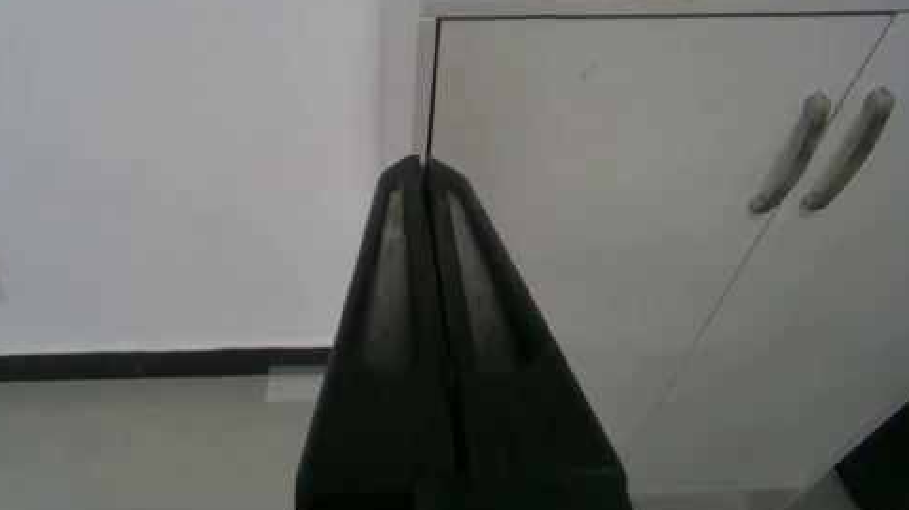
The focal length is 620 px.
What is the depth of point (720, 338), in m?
0.439
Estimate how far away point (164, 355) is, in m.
0.782
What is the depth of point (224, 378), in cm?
81.7
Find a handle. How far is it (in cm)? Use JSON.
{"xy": [815, 118], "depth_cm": 30.7}
